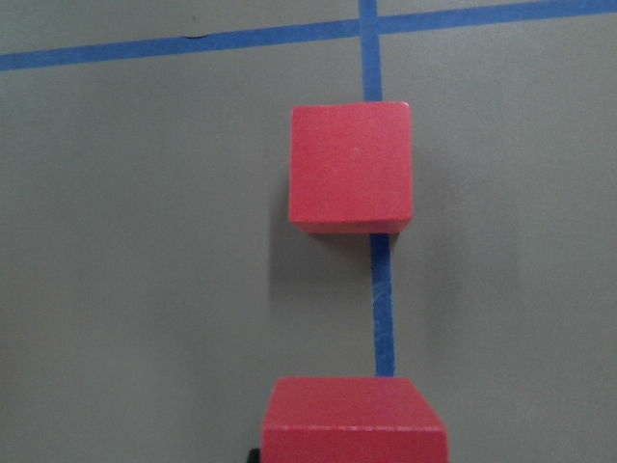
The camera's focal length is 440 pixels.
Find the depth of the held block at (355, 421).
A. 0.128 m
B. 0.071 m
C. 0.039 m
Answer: A.
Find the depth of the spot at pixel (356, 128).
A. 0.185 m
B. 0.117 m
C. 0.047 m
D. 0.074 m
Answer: A.
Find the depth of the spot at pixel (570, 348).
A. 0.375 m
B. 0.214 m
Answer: B.
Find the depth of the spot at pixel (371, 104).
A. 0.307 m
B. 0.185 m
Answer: B.
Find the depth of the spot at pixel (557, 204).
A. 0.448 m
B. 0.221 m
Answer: B.
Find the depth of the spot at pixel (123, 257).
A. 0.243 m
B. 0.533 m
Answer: A.
